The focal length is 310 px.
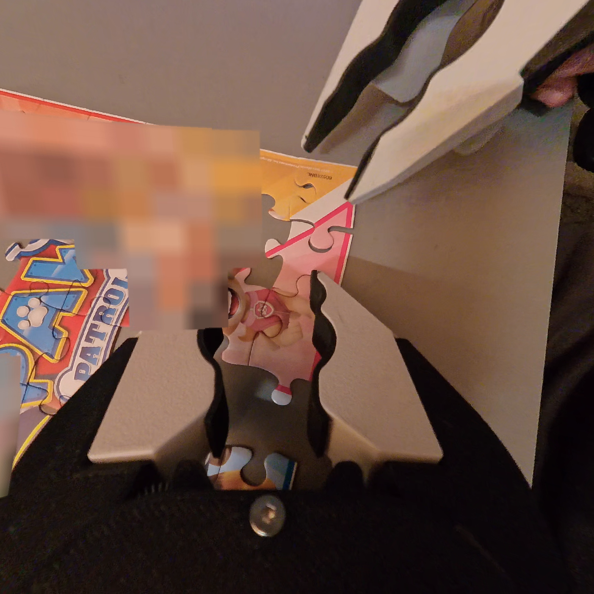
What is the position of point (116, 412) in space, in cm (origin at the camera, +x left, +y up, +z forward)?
(4.2, -2.7, 6.7)

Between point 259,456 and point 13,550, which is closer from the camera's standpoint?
point 13,550

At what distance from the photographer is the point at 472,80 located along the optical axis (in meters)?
0.108

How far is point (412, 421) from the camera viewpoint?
71mm

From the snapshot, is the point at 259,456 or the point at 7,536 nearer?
the point at 7,536

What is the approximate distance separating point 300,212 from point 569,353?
199mm

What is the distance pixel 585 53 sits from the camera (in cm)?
12.5

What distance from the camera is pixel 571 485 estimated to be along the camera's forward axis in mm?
177

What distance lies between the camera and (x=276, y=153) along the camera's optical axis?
6.90 inches

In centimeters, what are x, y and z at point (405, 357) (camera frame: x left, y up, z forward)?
(-3.0, -1.8, 9.0)

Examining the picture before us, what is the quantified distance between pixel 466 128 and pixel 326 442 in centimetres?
11.6

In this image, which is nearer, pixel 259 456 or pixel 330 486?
pixel 330 486

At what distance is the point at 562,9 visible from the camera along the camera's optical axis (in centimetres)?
9.7

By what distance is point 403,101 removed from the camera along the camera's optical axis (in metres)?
0.188

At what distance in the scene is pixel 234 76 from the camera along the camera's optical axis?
0.617 ft

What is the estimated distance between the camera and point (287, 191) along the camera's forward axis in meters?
0.170

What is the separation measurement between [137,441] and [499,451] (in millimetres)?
76

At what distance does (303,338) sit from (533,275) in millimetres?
121

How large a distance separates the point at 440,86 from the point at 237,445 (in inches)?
6.34

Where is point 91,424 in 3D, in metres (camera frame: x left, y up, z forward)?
(0.046, -0.029, 0.064)

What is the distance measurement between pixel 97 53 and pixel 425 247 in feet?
0.756
